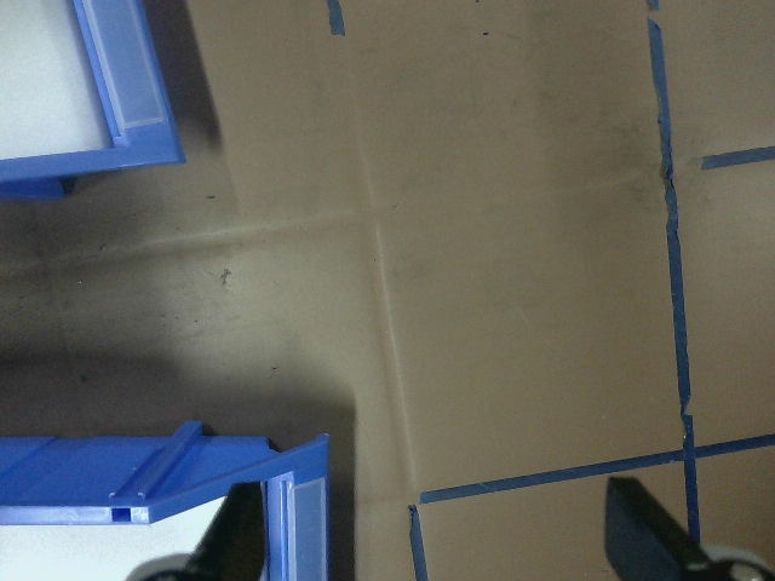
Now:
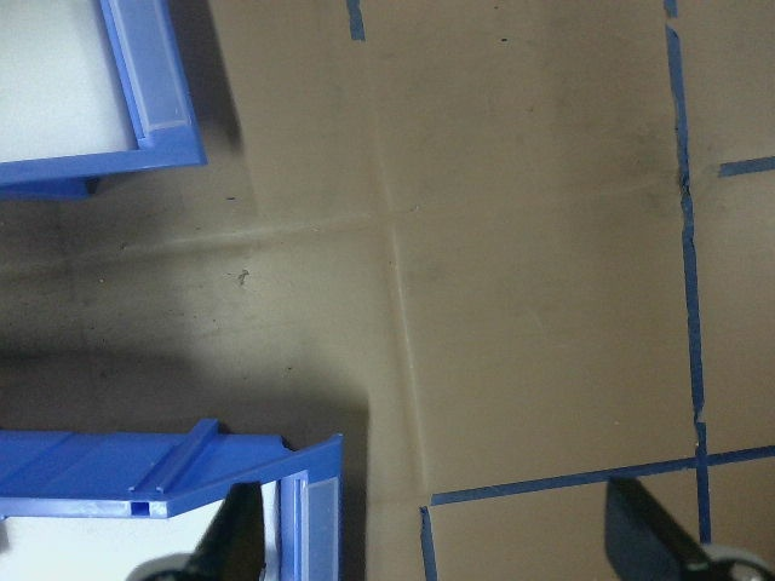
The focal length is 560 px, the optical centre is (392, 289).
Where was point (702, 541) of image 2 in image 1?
[694, 537]
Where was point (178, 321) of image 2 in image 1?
[160, 322]
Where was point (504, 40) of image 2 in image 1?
[485, 34]
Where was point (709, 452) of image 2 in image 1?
[696, 444]
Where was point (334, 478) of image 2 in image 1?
[321, 479]
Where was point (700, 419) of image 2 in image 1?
[687, 411]
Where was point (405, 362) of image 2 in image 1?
[391, 360]
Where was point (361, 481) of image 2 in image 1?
[349, 481]
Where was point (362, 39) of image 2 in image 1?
[342, 33]
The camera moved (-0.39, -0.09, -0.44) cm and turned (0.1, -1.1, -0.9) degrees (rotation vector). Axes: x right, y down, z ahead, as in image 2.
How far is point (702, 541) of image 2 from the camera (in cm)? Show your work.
In image 1: (694, 537)
Lens distortion: small
Without the rotation = (694, 537) rotated by (-0.1, 1.1, 0.9) degrees = (704, 546)
Parallax in y = 546 - 541 = 5 px, too small to triangulate
Depth by eye ≈ 47.8 cm
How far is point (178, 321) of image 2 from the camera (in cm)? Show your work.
In image 1: (160, 322)
Lens distortion: small
Without the rotation = (160, 322) rotated by (-0.1, 1.1, 0.9) degrees = (172, 319)
Parallax in x = 172 - 178 = -6 px, too small to triangulate
Depth by eye ≈ 44.4 cm
